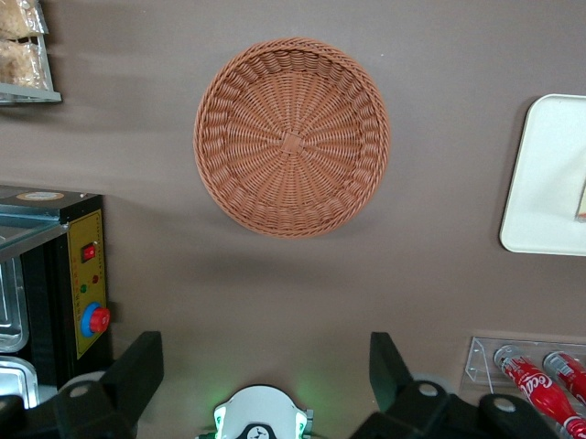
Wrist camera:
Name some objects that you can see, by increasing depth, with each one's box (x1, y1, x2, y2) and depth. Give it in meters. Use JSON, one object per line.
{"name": "bread package", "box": [0, 41, 48, 90], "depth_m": 0.513}
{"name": "metal tray", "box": [0, 258, 28, 353], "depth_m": 0.542}
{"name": "round wicker basket", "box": [193, 37, 390, 238], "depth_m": 0.569}
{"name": "red soda bottle", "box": [494, 346, 586, 439], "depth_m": 0.581}
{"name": "white tray", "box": [500, 94, 586, 255], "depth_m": 0.603}

